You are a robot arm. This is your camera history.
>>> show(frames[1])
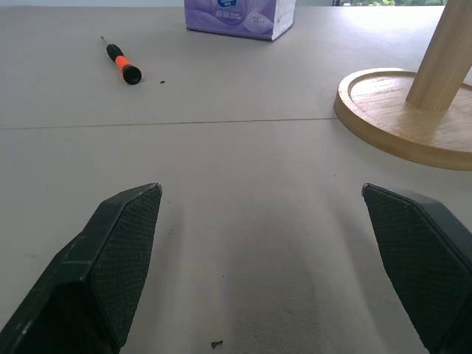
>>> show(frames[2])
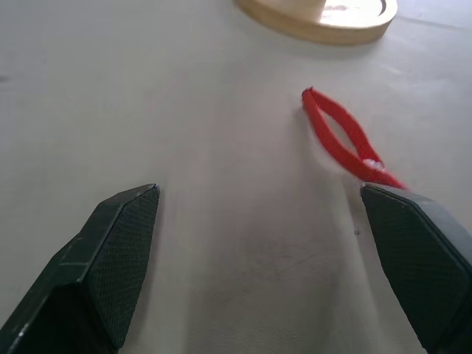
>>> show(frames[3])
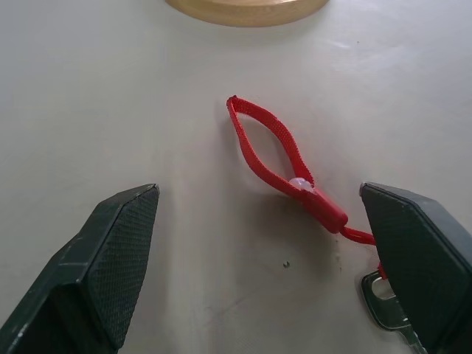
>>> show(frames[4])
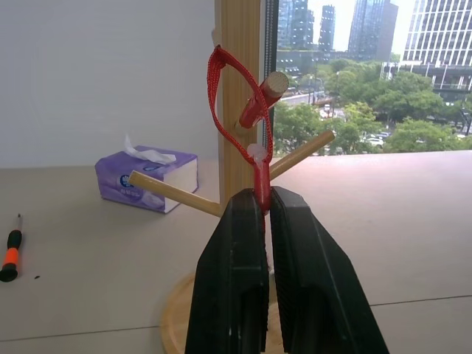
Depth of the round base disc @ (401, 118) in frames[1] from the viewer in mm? 196 mm
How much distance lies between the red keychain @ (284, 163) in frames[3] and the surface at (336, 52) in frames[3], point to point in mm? 92 mm
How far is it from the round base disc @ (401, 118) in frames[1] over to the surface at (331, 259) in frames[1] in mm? 130 mm
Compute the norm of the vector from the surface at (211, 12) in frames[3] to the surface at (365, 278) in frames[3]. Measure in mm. 162 mm
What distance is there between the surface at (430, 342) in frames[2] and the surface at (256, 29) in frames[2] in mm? 202 mm
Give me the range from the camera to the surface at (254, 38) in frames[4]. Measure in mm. 151 mm
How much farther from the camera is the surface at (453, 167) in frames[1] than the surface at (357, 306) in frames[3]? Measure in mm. 71 mm
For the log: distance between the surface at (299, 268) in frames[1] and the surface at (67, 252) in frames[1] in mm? 83 mm
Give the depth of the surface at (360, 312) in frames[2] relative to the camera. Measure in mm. 92 mm
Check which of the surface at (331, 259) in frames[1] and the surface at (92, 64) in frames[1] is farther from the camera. The surface at (92, 64) in frames[1]
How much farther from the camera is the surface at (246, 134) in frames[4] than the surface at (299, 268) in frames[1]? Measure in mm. 52 mm
